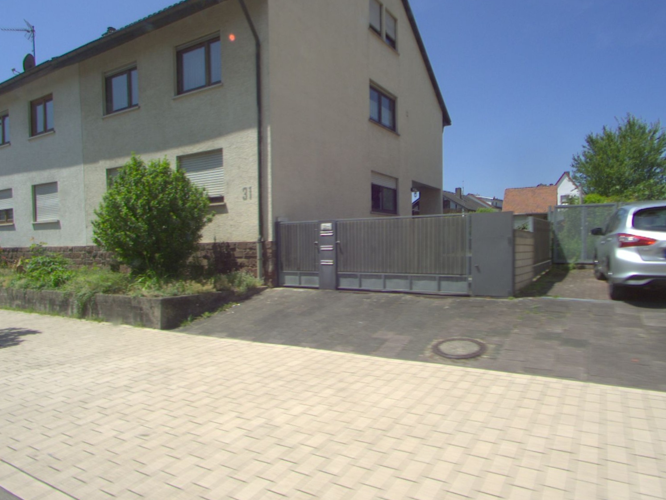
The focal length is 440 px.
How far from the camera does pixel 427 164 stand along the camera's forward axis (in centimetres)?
1870

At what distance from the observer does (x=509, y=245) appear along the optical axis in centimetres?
744

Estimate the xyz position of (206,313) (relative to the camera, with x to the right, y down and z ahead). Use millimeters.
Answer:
(-2460, 1191, 8537)

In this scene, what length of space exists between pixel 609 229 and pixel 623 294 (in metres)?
2.50

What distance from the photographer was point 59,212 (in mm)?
15412

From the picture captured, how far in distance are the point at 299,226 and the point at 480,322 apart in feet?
15.6

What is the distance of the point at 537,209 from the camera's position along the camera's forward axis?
53080mm

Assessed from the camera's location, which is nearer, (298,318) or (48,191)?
(298,318)

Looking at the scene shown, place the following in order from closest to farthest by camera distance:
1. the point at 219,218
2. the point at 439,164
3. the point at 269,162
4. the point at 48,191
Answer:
the point at 269,162 → the point at 219,218 → the point at 48,191 → the point at 439,164

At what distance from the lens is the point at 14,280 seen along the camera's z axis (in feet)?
37.4

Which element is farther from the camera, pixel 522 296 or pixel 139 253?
pixel 139 253

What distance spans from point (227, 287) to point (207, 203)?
1.87 m

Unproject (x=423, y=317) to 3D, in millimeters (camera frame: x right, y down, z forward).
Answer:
(1458, 1040, 7042)

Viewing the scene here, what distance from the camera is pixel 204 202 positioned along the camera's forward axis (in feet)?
31.7

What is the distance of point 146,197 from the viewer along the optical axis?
897 centimetres

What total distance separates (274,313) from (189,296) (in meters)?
1.71

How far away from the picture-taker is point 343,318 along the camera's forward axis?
289 inches

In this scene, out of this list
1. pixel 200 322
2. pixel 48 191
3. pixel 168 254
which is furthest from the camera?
pixel 48 191

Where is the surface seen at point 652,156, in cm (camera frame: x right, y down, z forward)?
(1737, -488, 2377)

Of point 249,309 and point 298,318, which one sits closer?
point 298,318

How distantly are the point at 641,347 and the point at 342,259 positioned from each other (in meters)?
5.45

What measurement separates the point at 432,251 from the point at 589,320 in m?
2.81

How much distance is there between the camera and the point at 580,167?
1109 inches
